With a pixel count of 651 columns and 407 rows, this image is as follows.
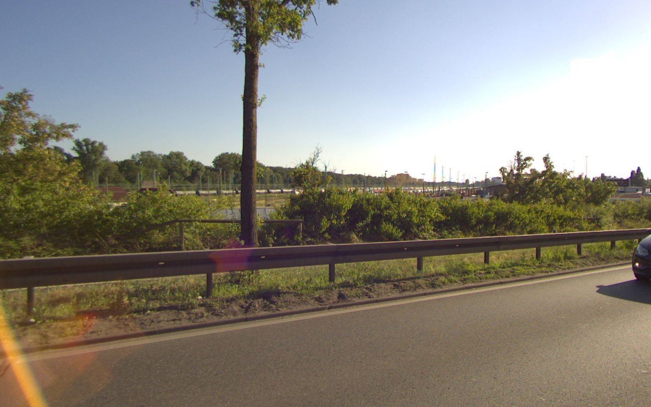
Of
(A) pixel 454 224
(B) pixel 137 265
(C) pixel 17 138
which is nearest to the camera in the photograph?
(B) pixel 137 265

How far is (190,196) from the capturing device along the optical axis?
9.85 m

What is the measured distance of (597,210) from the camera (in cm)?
1936

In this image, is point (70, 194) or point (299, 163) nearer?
point (70, 194)

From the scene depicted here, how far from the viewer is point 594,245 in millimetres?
10294

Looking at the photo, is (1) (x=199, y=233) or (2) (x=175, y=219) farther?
(1) (x=199, y=233)

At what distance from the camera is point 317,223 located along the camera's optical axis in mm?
10689

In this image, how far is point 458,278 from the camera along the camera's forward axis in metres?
6.94

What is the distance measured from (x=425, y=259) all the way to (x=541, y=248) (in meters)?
4.50

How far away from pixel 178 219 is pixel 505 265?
23.7ft

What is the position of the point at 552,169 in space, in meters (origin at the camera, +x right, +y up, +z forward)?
(12.31, 1.78, 20.11)

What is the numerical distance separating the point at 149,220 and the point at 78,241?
148cm

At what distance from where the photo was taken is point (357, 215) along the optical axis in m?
12.2

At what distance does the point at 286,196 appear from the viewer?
1823 centimetres

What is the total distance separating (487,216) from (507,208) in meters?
1.31

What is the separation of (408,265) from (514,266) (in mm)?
2266

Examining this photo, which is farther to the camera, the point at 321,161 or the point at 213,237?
the point at 321,161

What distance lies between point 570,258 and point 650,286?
211cm

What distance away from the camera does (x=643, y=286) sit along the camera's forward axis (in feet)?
22.5

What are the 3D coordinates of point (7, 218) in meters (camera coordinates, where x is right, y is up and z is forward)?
(-7.19, -0.33, 8.87)

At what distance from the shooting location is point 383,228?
1166cm

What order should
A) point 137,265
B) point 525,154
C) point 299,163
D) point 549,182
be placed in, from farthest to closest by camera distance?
point 549,182
point 525,154
point 299,163
point 137,265

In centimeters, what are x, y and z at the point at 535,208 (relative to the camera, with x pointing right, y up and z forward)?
(937, -22, 1658)
